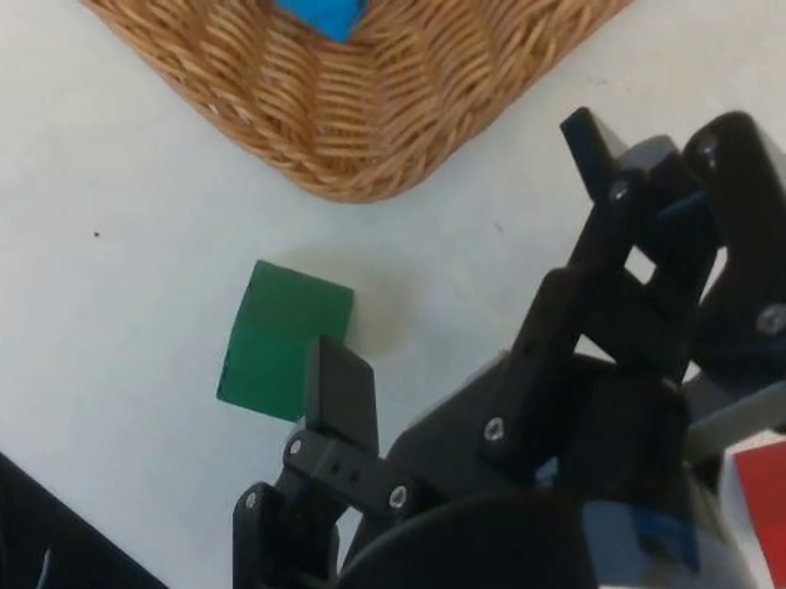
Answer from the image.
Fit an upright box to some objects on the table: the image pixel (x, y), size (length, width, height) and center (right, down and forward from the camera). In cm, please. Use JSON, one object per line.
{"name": "green block", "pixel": [282, 312], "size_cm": [4.8, 4.8, 5.1], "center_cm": [-4.9, 2.0, 42.1]}

